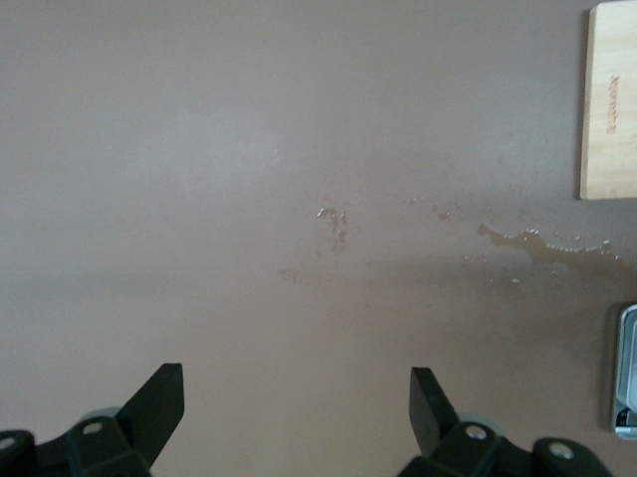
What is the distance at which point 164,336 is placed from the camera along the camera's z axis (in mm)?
602

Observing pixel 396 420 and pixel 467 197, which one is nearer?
pixel 467 197

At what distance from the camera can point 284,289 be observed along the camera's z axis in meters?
0.575

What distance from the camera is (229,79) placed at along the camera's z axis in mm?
528

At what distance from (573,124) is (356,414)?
0.518 metres

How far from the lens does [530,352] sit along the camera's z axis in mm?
563

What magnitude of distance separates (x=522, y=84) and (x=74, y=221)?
0.666 m

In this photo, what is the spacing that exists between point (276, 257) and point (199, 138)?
202 mm

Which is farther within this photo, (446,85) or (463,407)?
(463,407)

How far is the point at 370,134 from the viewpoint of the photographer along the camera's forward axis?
52.7 centimetres

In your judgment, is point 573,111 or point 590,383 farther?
point 590,383

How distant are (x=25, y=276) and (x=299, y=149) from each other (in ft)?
1.561

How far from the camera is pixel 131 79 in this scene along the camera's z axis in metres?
0.537

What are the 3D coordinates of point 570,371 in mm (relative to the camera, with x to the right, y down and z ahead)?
(367, 190, 563)

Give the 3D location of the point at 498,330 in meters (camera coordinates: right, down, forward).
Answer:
(0.258, 0.128, 0.561)

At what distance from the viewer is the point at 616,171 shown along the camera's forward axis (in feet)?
1.656

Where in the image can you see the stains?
(542, 248)

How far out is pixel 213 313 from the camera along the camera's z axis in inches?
23.21
